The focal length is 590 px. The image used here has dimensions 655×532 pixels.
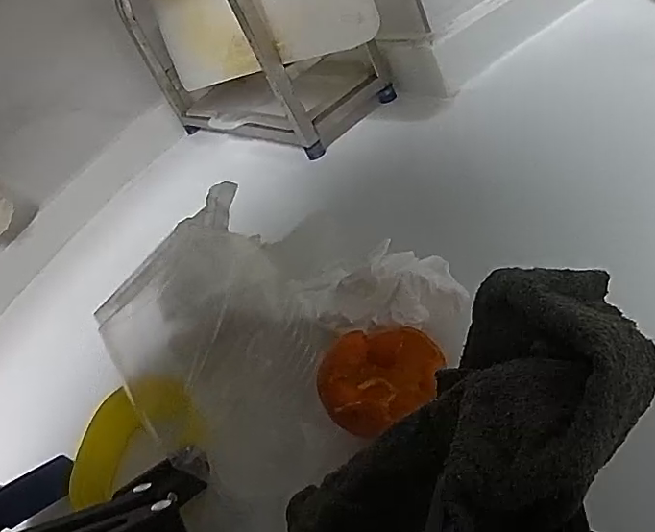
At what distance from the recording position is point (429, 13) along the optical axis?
0.361 metres

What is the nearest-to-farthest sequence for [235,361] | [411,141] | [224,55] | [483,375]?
[483,375], [235,361], [411,141], [224,55]

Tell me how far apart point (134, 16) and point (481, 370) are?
1.563 ft

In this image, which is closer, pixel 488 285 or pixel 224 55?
pixel 488 285

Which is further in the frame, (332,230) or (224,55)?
(224,55)

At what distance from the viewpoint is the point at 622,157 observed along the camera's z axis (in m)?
0.264

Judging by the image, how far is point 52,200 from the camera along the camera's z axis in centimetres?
49.4

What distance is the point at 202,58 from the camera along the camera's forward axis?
0.436 metres

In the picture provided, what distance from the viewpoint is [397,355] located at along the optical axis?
199mm

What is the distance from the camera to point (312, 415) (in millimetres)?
215

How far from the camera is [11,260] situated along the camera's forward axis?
48.0 centimetres

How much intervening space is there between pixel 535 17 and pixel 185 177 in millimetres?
296

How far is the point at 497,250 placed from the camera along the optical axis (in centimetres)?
25.2

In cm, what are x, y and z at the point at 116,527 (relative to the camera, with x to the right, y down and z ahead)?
(-6.9, 7.4, 16.1)

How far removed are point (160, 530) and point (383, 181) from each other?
22.6 cm

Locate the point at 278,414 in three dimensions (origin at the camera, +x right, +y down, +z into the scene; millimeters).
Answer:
(-19, 54, 216)

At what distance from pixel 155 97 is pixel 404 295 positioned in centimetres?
40.4

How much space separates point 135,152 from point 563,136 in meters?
0.385

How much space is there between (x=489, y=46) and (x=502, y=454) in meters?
0.348

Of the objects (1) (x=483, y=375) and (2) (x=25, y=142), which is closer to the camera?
(1) (x=483, y=375)

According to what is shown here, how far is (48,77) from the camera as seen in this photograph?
1.508 ft

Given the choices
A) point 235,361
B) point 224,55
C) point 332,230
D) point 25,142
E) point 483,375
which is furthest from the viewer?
point 25,142

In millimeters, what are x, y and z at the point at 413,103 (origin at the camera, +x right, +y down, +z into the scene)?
(53, -111, 390)
